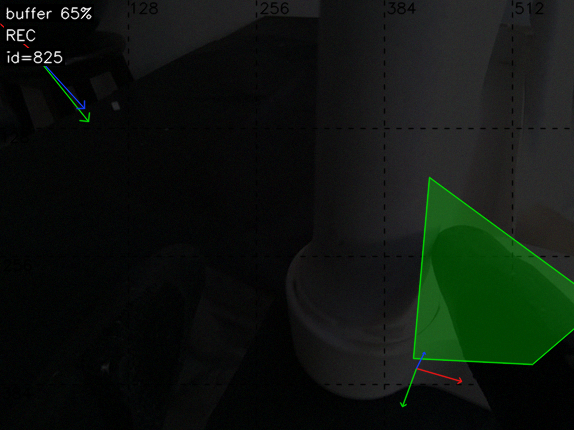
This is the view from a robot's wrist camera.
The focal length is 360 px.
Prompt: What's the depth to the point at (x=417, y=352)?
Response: Seen from the camera, the point at (x=417, y=352) lies at a depth of 11.4 centimeters.

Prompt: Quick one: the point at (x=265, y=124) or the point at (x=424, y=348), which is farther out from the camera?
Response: Measured from the camera, the farther of the point at (x=424, y=348) and the point at (x=265, y=124) is the point at (x=265, y=124).

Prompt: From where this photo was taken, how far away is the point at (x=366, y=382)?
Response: Looking through the camera, the point at (x=366, y=382) is about 12.3 centimeters away.

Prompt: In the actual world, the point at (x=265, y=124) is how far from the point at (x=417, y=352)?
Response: The segment joining the point at (x=265, y=124) and the point at (x=417, y=352) has a length of 27.7 centimeters.

